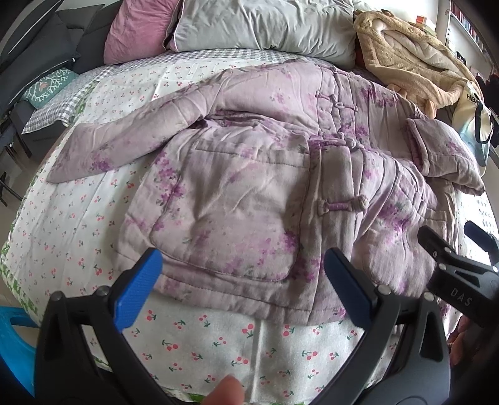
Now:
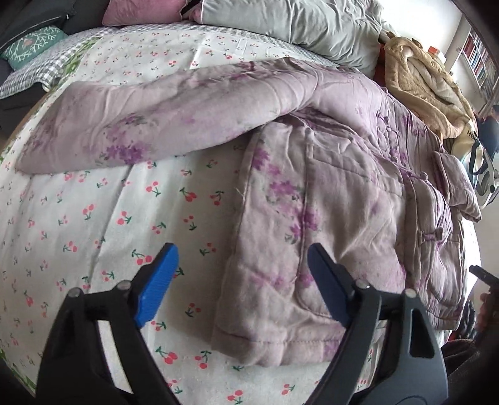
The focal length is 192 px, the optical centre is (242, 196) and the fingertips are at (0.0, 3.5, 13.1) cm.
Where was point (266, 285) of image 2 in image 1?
[133, 224]
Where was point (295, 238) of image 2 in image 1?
[163, 202]
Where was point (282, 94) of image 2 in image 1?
[184, 109]
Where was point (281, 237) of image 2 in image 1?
[153, 201]
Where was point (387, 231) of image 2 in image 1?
[257, 198]
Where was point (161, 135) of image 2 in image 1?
[115, 153]
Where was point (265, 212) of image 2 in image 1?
[150, 187]
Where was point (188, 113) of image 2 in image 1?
[127, 138]
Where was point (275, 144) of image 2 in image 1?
[175, 145]
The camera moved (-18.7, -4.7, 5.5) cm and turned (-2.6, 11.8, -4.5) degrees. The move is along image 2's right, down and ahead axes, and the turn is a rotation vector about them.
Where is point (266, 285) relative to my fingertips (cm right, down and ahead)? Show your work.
Match in image 1: (133, 224)
Lens distortion: too large to triangulate
Depth by eye ≈ 11.8 cm
Right of the camera ≈ 1.7 cm
Down from the camera ≈ 5.9 cm
Offset = (right, down, depth) − fingertips = (1.7, 5.9, 11.8) − (0.0, 3.5, 13.1) = (1.7, 2.4, -1.3) cm
Between the fingers? no
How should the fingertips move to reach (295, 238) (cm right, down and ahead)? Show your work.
Match in image 1: (163, 202)
Lens distortion: small
With the camera's turn undone = (163, 202) rotated by (2.6, -11.8, 4.5) degrees = (112, 185)
Parallax in x = 112 − 295 = -183 px
Pixels from centre = 112 − 242 = -130 px
Depth = (focal length × move right − pixels from centre × move ahead) ÷ parallax = (192 × (-18.7) − (-130) × 5.5) ÷ (-183) = (-3590.4 − (-715)) ÷ (-183) = -2875.4 ÷ (-183) = 15.7 cm
Right of the camera ≈ 4.6 cm
Down from the camera ≈ 3.6 cm
Offset = (right, down, depth) − fingertips = (4.6, 3.6, 15.7) − (0.0, 3.5, 13.1) = (4.6, 0.1, 2.6) cm
Between the fingers? no
